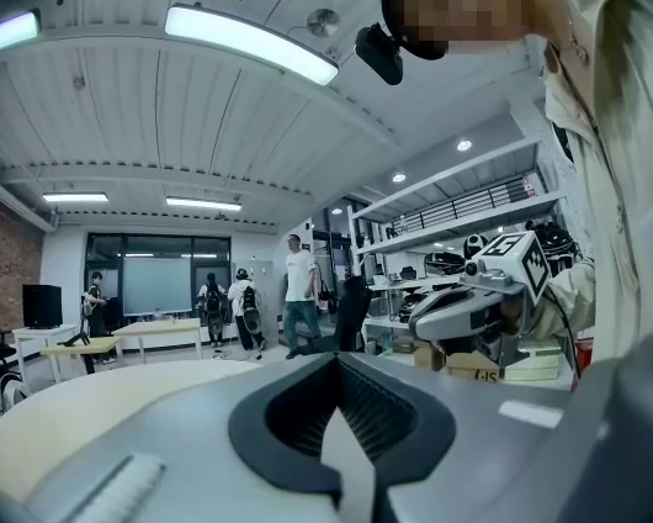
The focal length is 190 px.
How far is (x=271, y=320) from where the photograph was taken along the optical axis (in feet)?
14.15

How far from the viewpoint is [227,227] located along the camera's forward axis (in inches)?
177.68

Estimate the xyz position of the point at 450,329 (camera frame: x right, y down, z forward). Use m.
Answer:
(0.114, 0.064, 0.146)

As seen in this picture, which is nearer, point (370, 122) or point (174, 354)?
point (370, 122)

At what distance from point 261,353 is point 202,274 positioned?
253.4 cm

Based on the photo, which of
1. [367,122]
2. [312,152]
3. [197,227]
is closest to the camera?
[367,122]

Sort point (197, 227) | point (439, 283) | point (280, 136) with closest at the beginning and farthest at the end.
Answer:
1. point (439, 283)
2. point (280, 136)
3. point (197, 227)

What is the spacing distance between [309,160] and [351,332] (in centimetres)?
246.9

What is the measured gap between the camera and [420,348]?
4.553ft

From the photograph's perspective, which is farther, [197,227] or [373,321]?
[197,227]

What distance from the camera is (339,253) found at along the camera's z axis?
702.3 centimetres

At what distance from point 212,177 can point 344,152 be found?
2.06 metres

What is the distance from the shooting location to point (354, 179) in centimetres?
305.1

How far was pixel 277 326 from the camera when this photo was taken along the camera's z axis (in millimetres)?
4430

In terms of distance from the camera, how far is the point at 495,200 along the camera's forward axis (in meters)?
5.42

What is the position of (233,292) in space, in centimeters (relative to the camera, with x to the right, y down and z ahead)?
(-171.3, 56.8, 323.2)

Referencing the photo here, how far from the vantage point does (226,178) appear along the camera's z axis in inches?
106.84

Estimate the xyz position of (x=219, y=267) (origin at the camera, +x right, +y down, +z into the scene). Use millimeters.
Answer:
(-2722, 129, 4450)

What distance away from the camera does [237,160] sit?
95.67 inches

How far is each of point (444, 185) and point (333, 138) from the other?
153.2 centimetres

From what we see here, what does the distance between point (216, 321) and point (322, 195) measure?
11.453ft

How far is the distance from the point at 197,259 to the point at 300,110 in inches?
160.69

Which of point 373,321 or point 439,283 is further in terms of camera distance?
point 373,321
